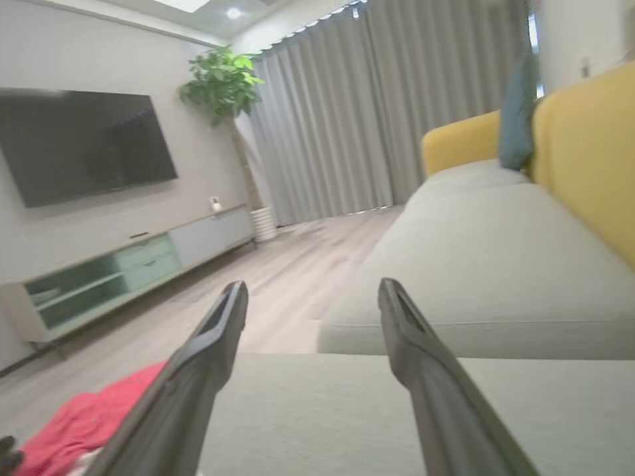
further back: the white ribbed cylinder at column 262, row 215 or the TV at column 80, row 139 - the white ribbed cylinder
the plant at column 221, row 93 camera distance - 331 centimetres
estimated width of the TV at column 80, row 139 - 74 centimetres
